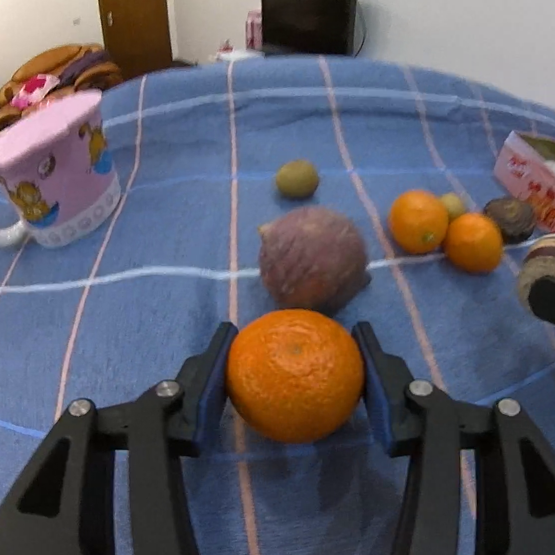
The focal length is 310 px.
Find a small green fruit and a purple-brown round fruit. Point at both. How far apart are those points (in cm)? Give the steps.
Small green fruit: pixel (296, 178), depth ≈ 19.7 cm
Purple-brown round fruit: pixel (312, 257), depth ≈ 11.7 cm
Gap across the image ≈ 5.1 cm
Depth gap = 19.7 − 11.7 = 8.0 cm
Distance = √(gap across the image² + depth gap²) = √(5.1² + 8.0²) = 9.5 cm
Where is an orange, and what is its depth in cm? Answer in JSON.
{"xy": [296, 368], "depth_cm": 8.3}
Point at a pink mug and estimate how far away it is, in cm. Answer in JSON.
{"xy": [51, 162], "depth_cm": 13.5}
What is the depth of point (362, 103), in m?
0.258
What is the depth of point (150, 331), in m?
0.133
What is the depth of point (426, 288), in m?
0.160
